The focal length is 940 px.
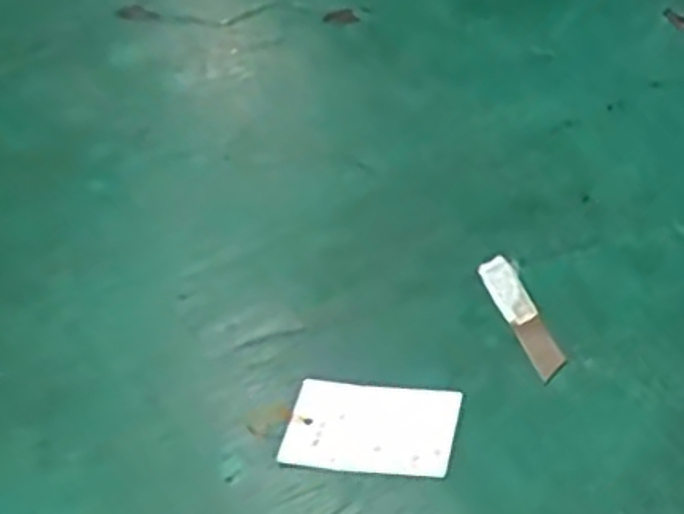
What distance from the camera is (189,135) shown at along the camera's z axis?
0.704 metres

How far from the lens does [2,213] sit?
665mm

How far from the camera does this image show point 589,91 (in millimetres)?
671

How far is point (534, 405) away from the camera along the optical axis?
496mm

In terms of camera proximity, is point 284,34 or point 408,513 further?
point 284,34

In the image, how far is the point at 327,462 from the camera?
493 millimetres

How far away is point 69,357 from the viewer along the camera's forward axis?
57.7 centimetres

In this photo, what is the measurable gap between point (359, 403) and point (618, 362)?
146mm

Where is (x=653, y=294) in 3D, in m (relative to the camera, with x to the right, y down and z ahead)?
(0.185, 0.022, 0.537)

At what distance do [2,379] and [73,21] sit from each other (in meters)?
0.365

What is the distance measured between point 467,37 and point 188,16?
24.3 cm

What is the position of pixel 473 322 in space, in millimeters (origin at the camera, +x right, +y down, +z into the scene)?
(77, 39, 544)

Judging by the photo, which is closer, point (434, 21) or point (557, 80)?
point (557, 80)

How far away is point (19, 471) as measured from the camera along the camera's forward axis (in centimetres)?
51.9

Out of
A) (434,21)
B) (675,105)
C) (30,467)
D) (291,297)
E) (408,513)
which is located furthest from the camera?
(434,21)

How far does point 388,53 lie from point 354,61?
27 mm

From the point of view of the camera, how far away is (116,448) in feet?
1.714

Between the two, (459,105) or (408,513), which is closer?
(408,513)

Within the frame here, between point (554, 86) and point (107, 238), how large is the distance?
0.331m

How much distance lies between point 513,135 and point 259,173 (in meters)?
0.180

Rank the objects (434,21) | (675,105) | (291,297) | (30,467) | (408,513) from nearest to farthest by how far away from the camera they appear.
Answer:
1. (408,513)
2. (30,467)
3. (291,297)
4. (675,105)
5. (434,21)

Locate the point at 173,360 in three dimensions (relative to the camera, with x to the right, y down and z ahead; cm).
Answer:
(-9.4, 6.0, 56.2)

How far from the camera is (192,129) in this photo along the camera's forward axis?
0.709 metres
